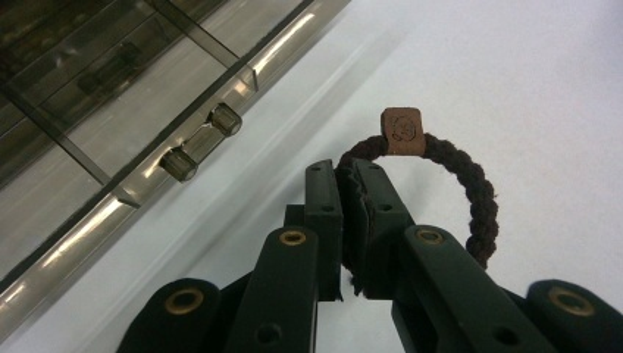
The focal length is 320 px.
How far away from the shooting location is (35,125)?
0.15 m

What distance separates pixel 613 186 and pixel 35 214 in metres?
0.30

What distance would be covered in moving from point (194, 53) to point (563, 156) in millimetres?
219

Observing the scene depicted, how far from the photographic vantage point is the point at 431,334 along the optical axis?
0.205ft

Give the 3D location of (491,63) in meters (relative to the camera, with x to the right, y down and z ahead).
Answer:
(0.109, -0.068, 0.191)

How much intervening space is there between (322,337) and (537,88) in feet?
0.60

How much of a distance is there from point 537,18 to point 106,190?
0.26 metres

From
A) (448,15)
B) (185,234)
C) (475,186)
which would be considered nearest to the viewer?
(475,186)

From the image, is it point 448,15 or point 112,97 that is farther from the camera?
point 448,15

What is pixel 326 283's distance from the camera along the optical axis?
0.251ft

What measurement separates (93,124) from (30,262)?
10.2cm

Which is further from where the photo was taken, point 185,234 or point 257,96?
point 257,96

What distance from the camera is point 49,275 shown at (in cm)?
11.2

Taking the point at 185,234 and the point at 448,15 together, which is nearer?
the point at 185,234

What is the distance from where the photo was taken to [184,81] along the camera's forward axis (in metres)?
0.18

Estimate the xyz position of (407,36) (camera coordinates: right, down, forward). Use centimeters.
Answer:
(5.9, -8.7, 19.6)

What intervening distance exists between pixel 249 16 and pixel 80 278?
172 mm

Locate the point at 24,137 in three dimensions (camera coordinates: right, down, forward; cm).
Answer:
(-14.0, -1.9, 15.4)

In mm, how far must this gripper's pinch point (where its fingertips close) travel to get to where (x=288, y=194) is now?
57

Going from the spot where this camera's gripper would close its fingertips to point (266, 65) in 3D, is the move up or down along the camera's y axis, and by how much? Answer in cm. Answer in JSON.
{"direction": "up", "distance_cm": 5.6}

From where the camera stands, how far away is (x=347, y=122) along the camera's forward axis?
0.18 metres

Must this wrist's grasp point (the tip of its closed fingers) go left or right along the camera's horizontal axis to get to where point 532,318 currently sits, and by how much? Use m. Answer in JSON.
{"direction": "right", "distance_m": 0.029}

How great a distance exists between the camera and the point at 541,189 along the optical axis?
169 mm

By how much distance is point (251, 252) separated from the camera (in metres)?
0.16

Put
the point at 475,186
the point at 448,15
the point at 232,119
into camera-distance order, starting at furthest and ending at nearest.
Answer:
the point at 448,15 > the point at 232,119 > the point at 475,186

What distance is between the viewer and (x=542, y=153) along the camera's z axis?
175 mm

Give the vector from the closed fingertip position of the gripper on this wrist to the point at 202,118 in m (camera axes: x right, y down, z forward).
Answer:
(-0.052, -0.030, 0.009)
